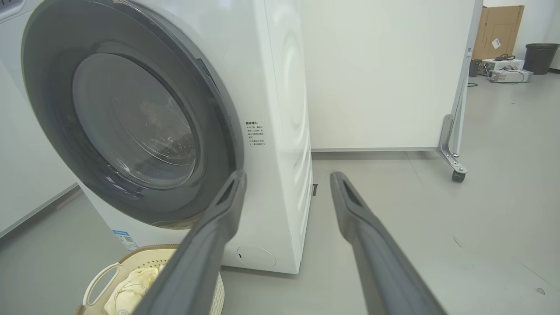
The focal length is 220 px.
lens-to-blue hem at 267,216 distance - no blue hem in this image
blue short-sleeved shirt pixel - blue short-sleeved shirt not visible
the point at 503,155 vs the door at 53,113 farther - the point at 503,155
